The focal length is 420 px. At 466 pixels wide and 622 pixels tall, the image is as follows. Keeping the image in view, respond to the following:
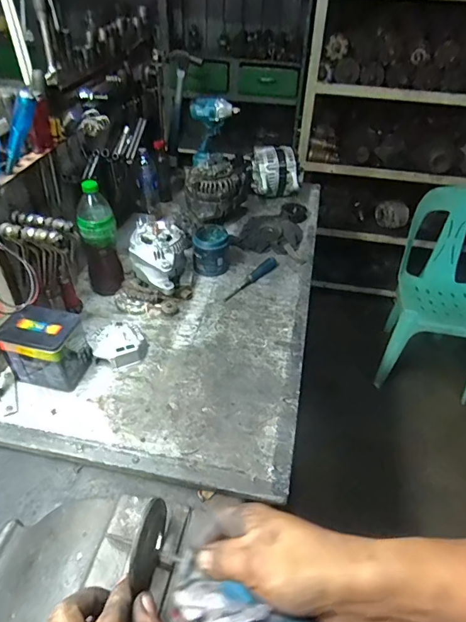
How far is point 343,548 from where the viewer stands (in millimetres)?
298

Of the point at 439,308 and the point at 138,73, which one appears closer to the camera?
the point at 138,73

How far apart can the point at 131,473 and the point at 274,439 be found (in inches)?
10.08

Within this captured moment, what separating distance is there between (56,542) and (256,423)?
1.390 ft

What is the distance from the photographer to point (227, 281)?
1077 millimetres

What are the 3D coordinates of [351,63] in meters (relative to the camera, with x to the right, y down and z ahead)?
(0.460, -0.956, 1.616)

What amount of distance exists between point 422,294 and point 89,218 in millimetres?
1573

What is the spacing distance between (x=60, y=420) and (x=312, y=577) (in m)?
0.602

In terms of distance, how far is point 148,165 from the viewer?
1.165 metres

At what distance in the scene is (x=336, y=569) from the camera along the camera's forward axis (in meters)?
0.287

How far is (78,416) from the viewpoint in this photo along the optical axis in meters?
0.767

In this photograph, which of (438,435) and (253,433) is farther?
(438,435)

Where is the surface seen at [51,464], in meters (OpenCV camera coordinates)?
(-0.319, 0.270, 0.731)

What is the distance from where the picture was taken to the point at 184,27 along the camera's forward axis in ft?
6.623

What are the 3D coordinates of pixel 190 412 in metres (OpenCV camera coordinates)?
(-0.079, 0.190, 0.784)

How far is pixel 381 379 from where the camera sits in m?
2.006

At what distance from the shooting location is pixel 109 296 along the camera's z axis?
39.76 inches

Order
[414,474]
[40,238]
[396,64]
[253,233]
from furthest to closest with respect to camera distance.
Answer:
[414,474] → [396,64] → [253,233] → [40,238]

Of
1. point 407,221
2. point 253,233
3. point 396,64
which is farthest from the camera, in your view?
point 407,221

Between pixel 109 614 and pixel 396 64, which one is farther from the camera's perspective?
pixel 396 64

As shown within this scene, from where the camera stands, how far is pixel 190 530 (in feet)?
1.298

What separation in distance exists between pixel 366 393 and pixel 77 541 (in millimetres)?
1840

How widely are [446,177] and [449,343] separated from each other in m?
0.754
